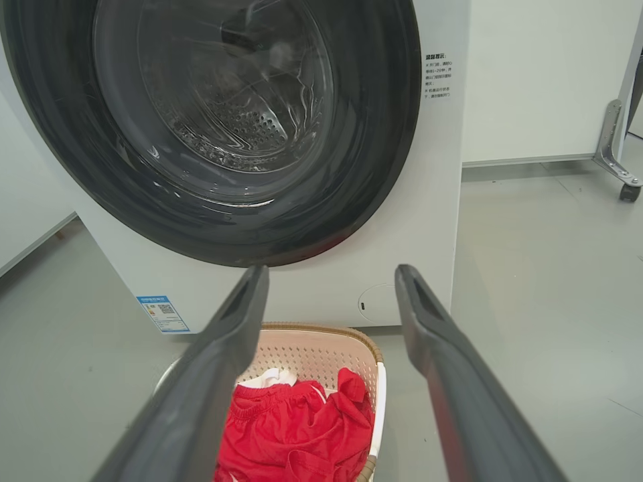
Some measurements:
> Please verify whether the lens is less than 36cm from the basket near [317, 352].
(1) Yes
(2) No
2
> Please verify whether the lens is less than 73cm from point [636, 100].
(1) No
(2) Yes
1
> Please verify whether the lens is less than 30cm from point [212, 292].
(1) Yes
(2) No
2
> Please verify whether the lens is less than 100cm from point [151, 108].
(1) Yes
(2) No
1
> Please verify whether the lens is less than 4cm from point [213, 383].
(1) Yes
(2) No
2
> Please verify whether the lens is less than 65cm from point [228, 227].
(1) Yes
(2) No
1
